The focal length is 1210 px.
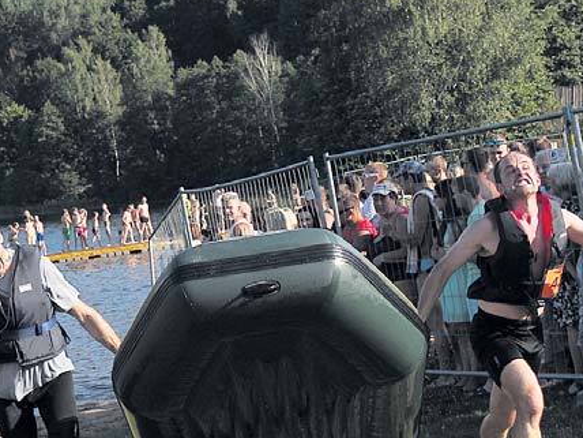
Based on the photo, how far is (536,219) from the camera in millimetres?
5995

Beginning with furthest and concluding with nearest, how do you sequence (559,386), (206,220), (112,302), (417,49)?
(417,49) → (112,302) → (206,220) → (559,386)

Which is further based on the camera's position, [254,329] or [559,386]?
[559,386]

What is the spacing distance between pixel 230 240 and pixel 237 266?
9.6 inches

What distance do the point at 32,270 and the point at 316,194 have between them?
481 cm

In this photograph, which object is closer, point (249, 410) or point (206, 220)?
point (249, 410)

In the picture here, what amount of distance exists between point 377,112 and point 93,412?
153 feet

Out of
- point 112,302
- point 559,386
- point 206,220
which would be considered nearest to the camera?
point 559,386

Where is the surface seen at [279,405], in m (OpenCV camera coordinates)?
(-0.06, 0.89, 5.75)

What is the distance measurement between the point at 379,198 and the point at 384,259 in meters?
0.55

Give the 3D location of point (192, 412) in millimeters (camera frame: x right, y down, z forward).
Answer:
(-465, 911, 5692)

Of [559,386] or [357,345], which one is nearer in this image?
[357,345]

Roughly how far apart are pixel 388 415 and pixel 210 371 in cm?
98

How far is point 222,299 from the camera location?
5.33 metres

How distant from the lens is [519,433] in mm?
5837

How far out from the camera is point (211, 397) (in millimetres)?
5643

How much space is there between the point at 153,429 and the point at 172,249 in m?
9.86

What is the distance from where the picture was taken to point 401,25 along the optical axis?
5571cm

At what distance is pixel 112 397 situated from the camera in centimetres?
1414

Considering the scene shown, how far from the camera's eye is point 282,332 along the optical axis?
5462mm

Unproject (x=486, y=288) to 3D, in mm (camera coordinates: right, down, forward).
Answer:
(979, 348, 6058)

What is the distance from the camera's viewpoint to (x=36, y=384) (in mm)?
6090

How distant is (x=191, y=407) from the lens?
567 centimetres
